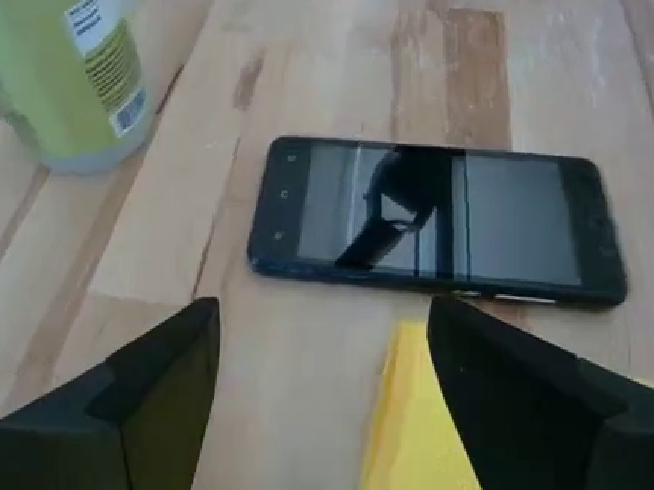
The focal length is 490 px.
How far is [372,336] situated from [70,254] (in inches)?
5.30

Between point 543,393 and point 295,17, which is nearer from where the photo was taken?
point 543,393

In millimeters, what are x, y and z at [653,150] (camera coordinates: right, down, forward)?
(157, -46, 249)

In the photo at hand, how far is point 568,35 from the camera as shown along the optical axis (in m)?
0.295

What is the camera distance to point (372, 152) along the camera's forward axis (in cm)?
23.5

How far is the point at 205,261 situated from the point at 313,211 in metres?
0.052

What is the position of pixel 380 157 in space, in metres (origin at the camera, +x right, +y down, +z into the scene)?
(0.024, -0.041, 0.234)

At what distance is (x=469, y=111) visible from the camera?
10.25 inches

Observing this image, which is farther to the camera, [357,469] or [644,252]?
[644,252]

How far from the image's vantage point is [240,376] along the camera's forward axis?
183 millimetres

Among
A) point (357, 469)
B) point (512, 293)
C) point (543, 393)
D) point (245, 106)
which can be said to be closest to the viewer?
point (543, 393)

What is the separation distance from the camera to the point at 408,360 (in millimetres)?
170

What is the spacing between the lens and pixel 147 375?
66mm

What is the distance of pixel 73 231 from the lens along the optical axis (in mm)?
214

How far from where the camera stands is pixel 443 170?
230 millimetres

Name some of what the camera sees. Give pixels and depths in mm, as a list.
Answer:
- spray bottle (44, 53): 185 mm

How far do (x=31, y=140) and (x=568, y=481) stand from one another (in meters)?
0.240

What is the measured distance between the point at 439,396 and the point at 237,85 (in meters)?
0.191
